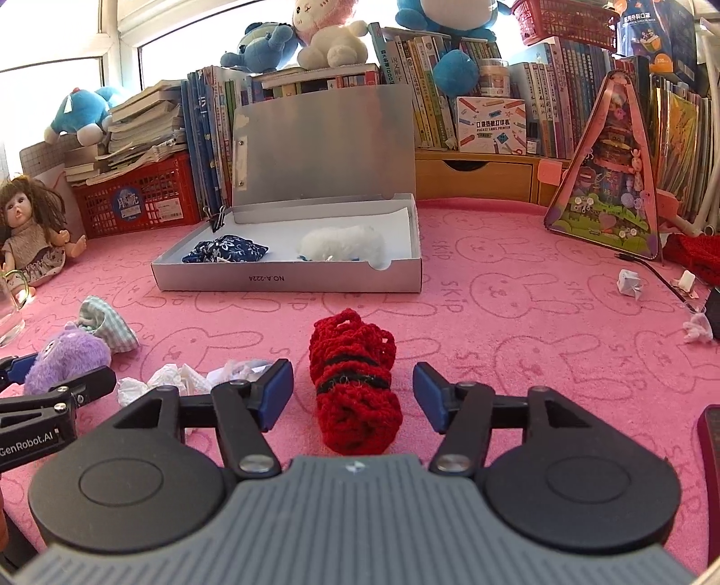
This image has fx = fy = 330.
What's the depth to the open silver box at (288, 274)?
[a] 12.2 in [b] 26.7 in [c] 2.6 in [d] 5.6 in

a

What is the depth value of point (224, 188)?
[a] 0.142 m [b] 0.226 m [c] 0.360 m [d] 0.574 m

d

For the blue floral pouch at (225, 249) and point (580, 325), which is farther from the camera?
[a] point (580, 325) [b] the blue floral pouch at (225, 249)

b

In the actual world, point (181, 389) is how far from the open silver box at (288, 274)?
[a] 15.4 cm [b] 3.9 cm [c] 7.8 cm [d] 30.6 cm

a

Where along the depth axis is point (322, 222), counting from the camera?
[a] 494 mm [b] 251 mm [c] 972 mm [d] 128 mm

a

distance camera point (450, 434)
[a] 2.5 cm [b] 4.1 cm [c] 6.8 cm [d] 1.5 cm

c

